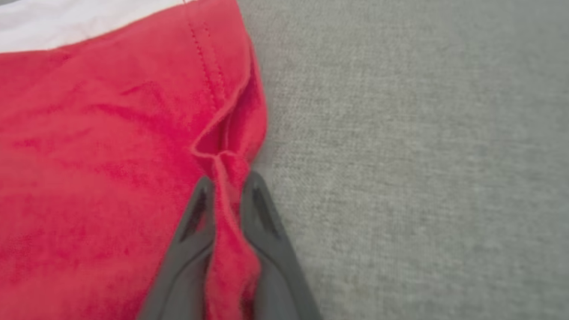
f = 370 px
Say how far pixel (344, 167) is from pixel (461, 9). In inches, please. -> 3.5 in.
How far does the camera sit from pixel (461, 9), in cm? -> 14.9 cm.
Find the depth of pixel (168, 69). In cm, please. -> 11.7 cm.
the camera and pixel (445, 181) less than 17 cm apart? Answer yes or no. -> Yes.
